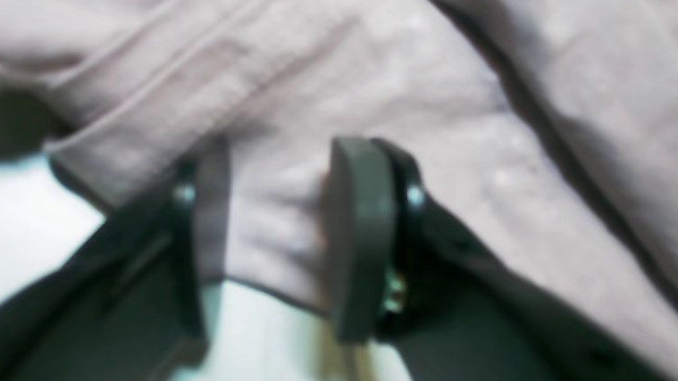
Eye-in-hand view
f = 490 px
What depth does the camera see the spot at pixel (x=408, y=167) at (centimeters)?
9.6 centimeters
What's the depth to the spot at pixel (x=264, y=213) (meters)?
0.118 meters
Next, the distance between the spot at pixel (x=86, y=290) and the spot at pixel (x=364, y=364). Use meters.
0.085 meters
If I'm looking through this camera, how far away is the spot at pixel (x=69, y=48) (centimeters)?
9.3 centimeters
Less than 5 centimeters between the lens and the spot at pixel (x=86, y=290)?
No
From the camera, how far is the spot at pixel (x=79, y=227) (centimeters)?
11.2 centimeters
